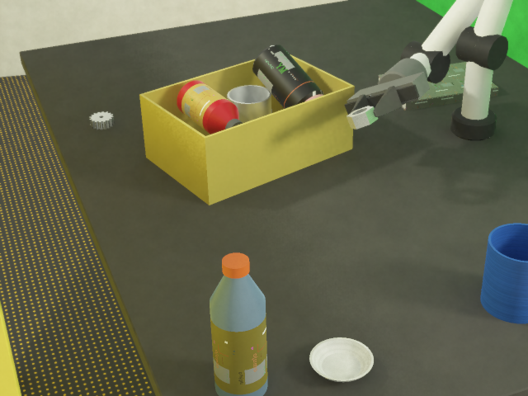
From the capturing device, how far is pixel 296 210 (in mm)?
1386

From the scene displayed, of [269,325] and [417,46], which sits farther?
[417,46]

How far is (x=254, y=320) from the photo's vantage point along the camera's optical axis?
975mm

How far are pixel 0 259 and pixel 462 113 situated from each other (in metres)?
1.80

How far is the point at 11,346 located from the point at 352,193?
4.723 feet

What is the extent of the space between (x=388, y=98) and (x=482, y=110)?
0.26m

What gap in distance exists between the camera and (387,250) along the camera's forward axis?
1.29 m

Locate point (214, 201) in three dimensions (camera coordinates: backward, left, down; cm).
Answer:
(-140.8, 7.9, 0.6)

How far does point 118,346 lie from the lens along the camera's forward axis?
249.7cm

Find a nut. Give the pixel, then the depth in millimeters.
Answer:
(361,117), 1334 millimeters

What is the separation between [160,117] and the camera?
1.44 metres

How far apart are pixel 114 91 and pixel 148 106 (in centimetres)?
34.0

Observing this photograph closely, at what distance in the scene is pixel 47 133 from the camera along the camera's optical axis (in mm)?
3623

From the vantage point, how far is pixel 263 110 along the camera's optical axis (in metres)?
1.51

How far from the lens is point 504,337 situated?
112.2 centimetres

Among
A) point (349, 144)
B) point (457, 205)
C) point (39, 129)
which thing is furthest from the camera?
point (39, 129)

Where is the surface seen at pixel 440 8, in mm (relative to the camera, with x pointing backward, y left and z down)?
(-2104, -418, -449)

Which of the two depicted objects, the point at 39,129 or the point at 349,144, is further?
the point at 39,129

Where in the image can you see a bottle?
(207, 107)
